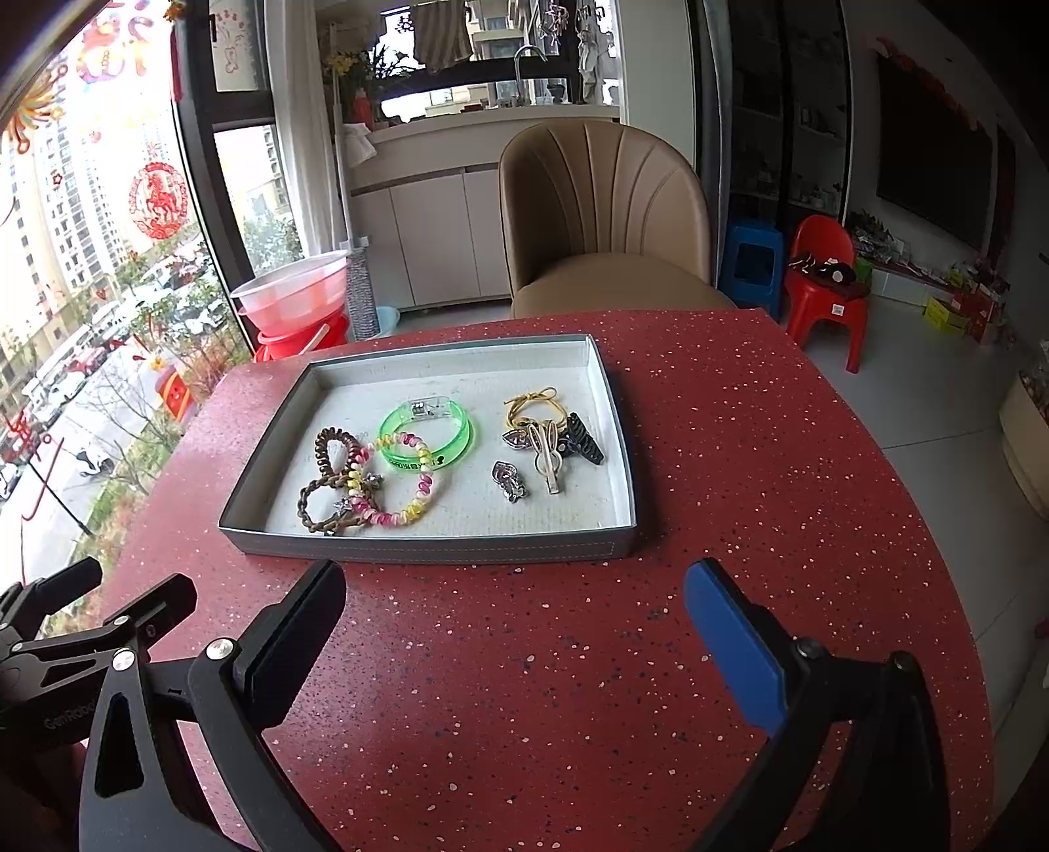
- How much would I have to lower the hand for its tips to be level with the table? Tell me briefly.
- The drop is 10.5 cm.
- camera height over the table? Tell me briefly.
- It's 22.2 cm up.
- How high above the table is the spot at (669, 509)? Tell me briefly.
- Its height is 0.0 cm.
